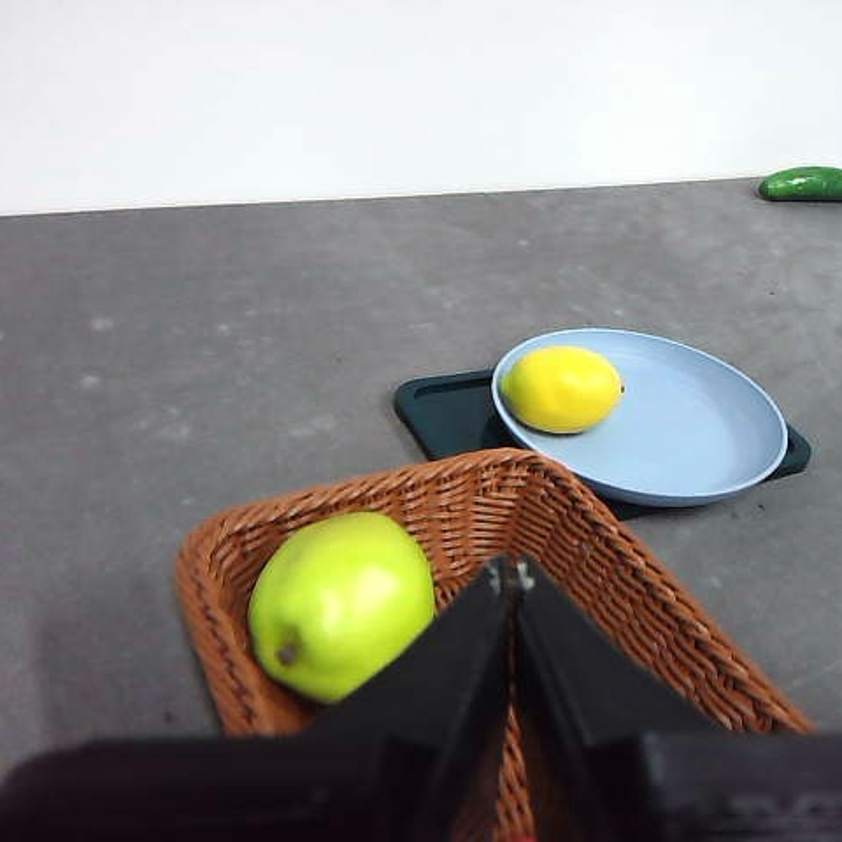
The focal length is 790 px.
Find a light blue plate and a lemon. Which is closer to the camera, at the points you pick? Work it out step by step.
Light blue plate: pixel (695, 434), depth ≈ 57.1 cm
Lemon: pixel (562, 386), depth ≈ 50.7 cm
Comparison: 50.7 < 57.1
Answer: lemon
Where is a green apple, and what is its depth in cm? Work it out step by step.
Location: (344, 597)
Opposite edges: (267, 672), (406, 533)
Size in pixels = √((406 - 267)² + (672 - 533)²) = 197 px
Physical size ≈ 7.6 cm
Depth = focal length × physical size / size in pixels = 790 × 7.6 / 197 = 30.5 cm
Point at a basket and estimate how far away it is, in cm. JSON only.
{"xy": [472, 507], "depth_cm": 41.6}
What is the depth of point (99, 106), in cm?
66.0
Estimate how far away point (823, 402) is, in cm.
64.7
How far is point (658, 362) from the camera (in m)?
0.629
